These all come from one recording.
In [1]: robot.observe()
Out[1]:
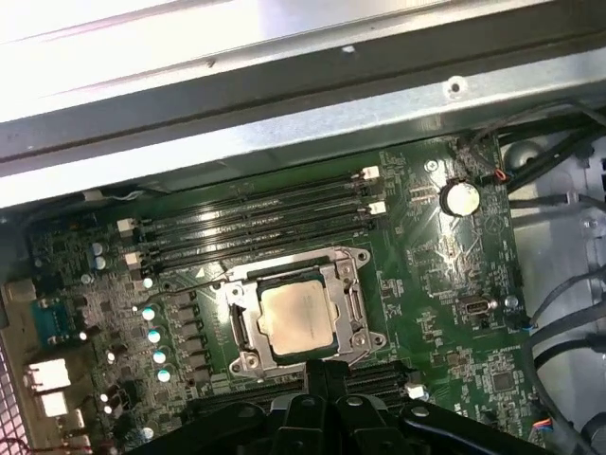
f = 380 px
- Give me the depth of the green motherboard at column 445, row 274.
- About 24.2 centimeters
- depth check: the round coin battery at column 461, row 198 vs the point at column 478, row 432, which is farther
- The round coin battery at column 461, row 198
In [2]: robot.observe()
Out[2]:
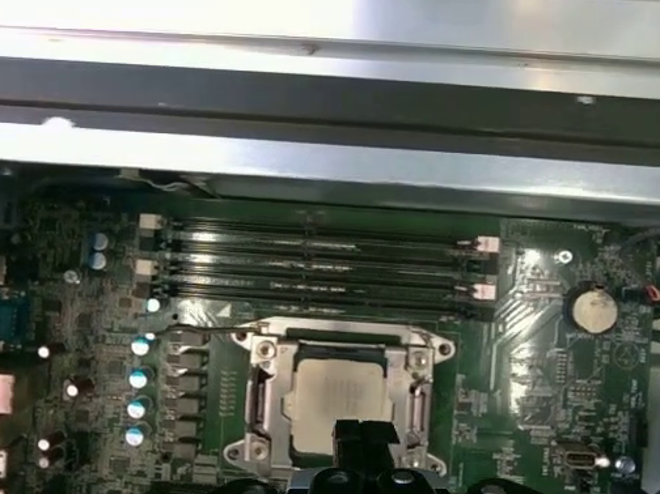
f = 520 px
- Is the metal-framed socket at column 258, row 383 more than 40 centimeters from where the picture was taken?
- No
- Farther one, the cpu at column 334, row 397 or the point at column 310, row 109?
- The cpu at column 334, row 397
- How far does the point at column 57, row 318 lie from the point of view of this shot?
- About 24.8 centimeters
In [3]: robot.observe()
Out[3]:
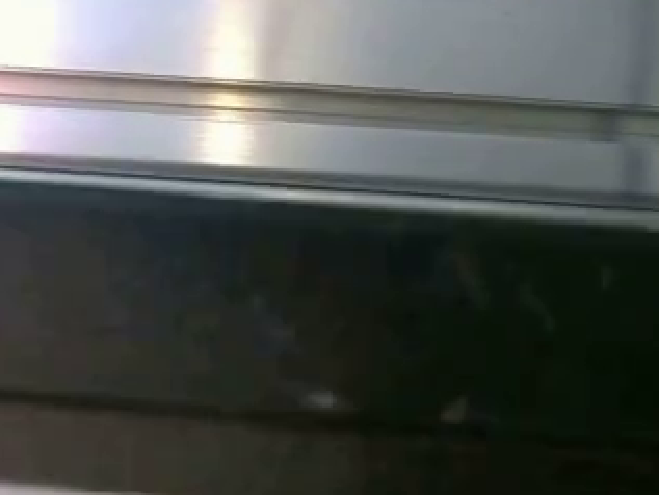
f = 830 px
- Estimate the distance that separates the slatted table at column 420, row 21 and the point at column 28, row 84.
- About 10.4 centimeters
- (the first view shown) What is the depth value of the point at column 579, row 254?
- About 25.3 centimeters
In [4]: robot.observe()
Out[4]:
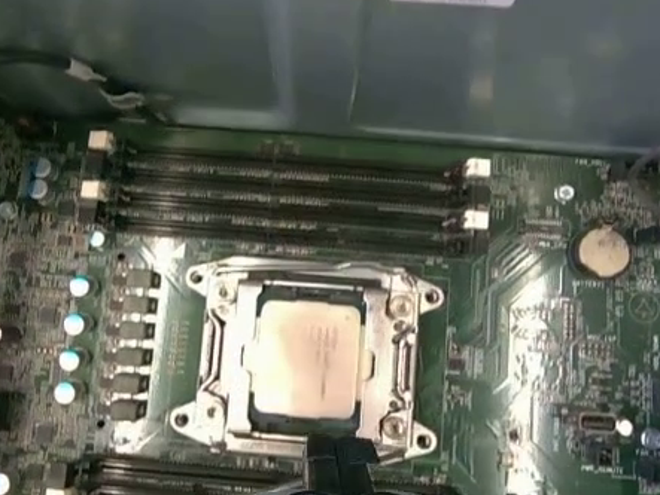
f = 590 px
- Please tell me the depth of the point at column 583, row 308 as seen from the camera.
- About 24.5 centimeters
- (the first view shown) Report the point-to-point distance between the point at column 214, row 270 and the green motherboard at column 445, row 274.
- About 15.0 centimeters
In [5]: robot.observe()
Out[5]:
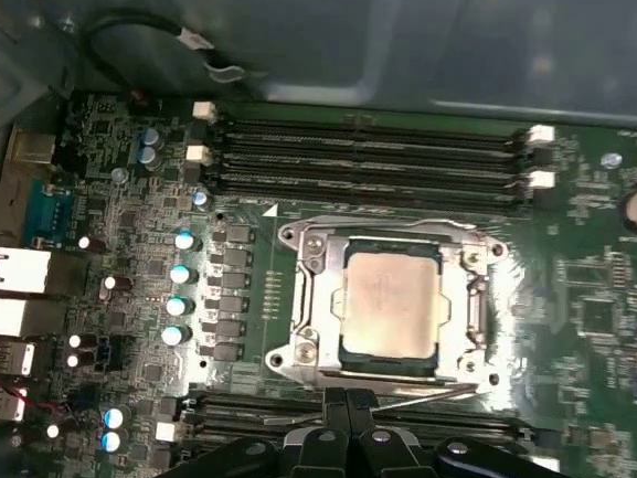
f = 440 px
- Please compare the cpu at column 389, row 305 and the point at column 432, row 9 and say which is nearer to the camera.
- The point at column 432, row 9
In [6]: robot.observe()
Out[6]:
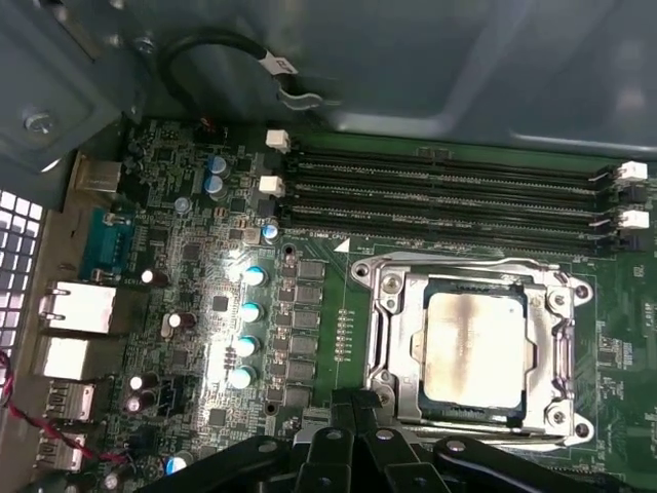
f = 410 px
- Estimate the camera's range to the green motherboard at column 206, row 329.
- About 17.6 centimeters
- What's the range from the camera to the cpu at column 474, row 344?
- About 16.5 centimeters
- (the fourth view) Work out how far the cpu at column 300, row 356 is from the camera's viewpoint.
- About 23.0 centimeters
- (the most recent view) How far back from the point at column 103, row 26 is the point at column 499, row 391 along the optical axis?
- About 4.0 centimeters
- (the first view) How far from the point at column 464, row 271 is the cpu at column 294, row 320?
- About 11.4 centimeters
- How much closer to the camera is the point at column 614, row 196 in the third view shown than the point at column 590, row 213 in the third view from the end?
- 4.6 centimeters
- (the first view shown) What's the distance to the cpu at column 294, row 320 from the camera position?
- About 23.8 centimeters
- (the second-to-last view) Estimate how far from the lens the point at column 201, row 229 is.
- About 20.4 centimeters
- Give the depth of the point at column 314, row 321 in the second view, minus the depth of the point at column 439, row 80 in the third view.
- 3.4 centimeters
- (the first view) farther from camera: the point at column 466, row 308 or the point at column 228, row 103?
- The point at column 466, row 308
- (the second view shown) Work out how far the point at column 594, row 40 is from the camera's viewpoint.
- About 27.0 centimeters
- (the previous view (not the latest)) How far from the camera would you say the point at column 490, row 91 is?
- About 19.0 centimeters
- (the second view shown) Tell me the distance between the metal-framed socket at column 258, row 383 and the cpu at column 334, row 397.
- About 3.6 centimeters
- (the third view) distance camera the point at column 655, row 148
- About 20.3 centimeters
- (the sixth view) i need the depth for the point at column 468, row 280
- About 17.3 centimeters
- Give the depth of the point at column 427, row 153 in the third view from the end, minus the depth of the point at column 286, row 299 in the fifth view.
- 5.1 centimeters
